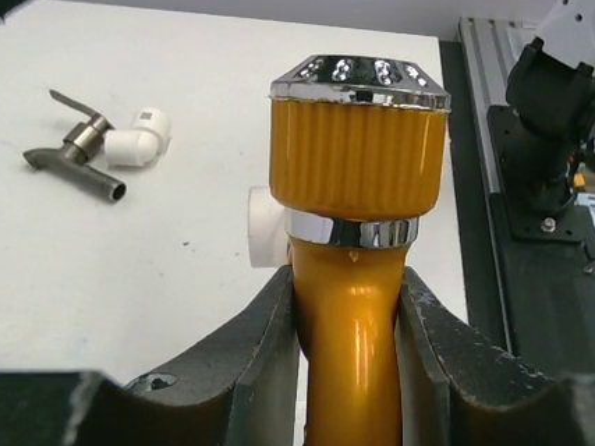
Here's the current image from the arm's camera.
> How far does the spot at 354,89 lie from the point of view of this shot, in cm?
Approximately 10.4 centimetres.
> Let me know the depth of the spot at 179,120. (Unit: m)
Approximately 0.603 metres.
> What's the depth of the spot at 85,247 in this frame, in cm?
Approximately 49.1 centimetres.
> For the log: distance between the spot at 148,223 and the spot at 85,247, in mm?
Approximately 55 millimetres.
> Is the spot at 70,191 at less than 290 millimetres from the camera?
Nope.
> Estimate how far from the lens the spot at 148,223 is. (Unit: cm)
Approximately 50.9 centimetres.
